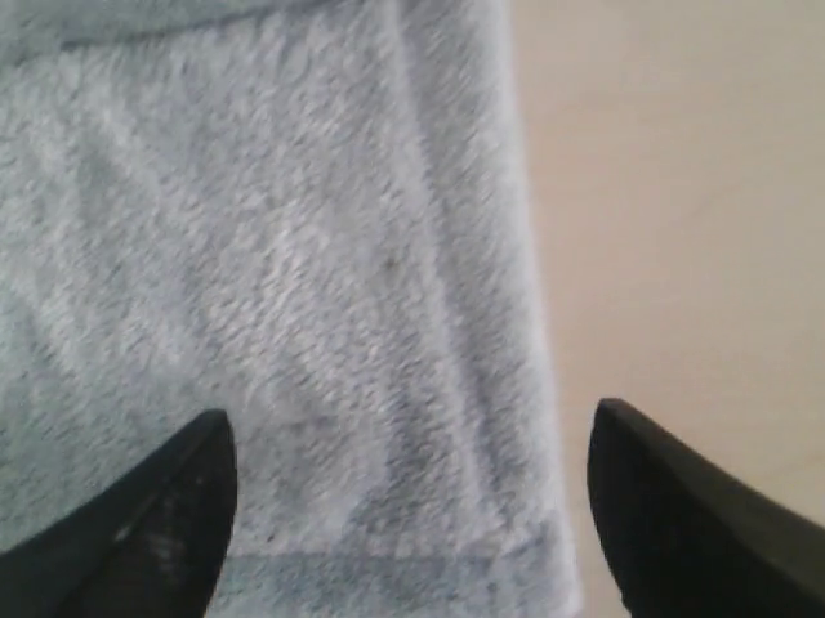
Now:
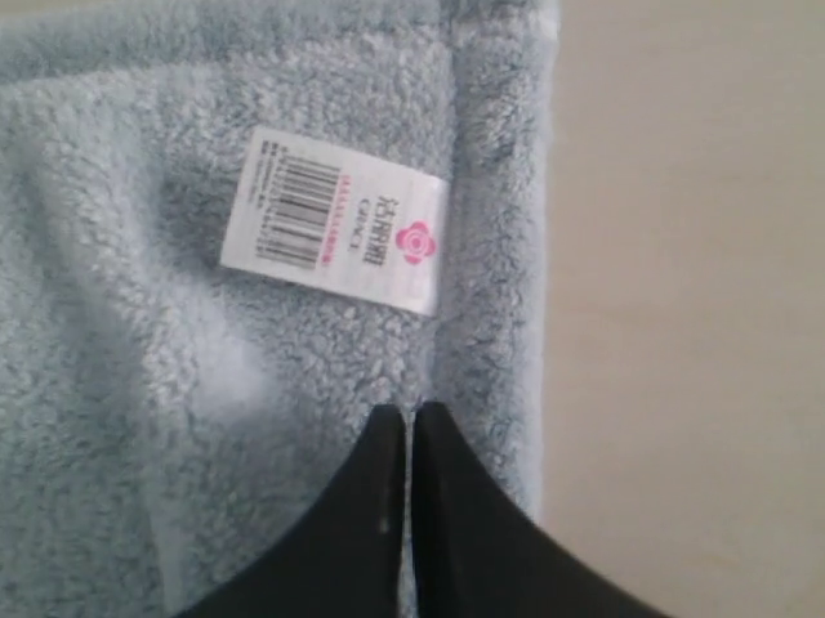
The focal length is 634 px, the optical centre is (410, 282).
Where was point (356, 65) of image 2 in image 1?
out of view
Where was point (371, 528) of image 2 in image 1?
on the gripper
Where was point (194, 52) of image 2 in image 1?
out of view
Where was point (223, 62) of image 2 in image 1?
out of view
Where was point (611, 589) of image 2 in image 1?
on the gripper
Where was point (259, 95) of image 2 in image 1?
out of view
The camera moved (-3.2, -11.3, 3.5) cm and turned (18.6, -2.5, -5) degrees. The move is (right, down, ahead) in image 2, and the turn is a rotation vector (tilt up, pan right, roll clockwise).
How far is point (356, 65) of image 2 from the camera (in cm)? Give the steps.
Match in image 1: out of view, so can't triangulate
Depth by eye ≈ 15.4 cm
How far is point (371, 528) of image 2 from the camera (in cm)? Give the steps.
Match in image 1: it moves with the camera, so can't triangulate
Depth by eye ≈ 7.7 cm
